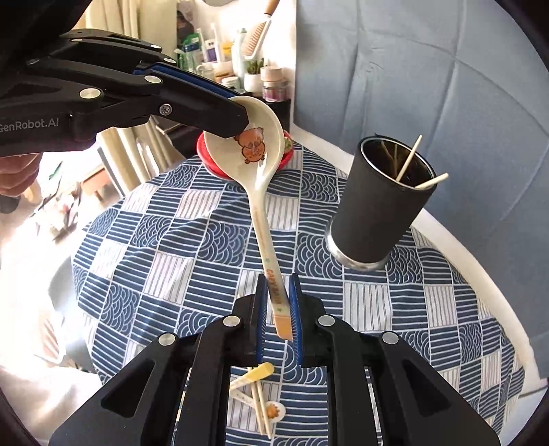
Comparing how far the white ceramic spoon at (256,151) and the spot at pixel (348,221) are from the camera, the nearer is the white ceramic spoon at (256,151).
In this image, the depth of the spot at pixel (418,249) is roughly 12.3in.
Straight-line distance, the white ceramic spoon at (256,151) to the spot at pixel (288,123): 21.9in.
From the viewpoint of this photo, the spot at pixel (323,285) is 11.0in away.
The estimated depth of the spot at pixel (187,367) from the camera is 2.5in.
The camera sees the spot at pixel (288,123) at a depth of 22.8in.
